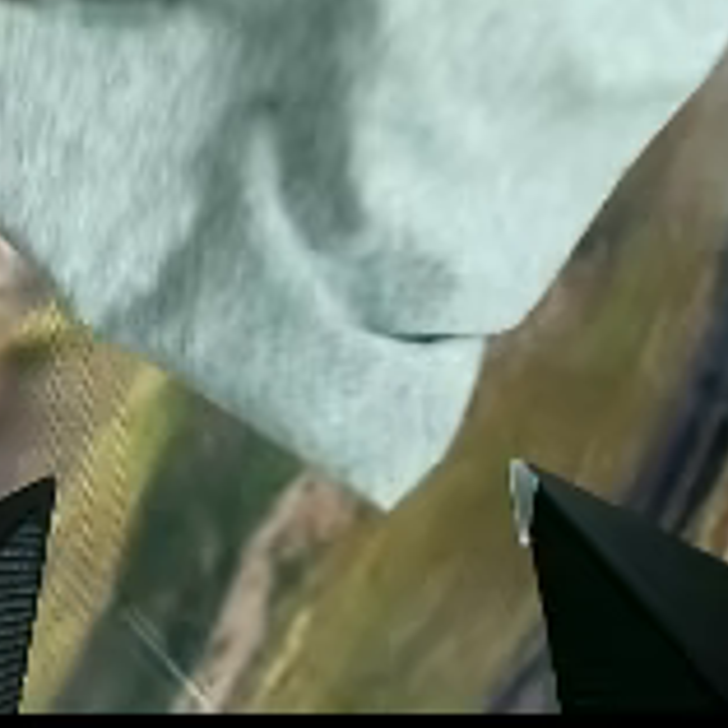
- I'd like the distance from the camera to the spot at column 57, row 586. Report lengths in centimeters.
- Approx. 25.8 cm
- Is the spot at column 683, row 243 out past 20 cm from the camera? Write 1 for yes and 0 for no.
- 1
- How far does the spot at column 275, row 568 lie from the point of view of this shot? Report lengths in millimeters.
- Approx. 284 mm
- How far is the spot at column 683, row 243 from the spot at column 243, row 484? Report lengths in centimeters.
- Approx. 15.3 cm
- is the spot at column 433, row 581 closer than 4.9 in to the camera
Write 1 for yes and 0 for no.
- 0
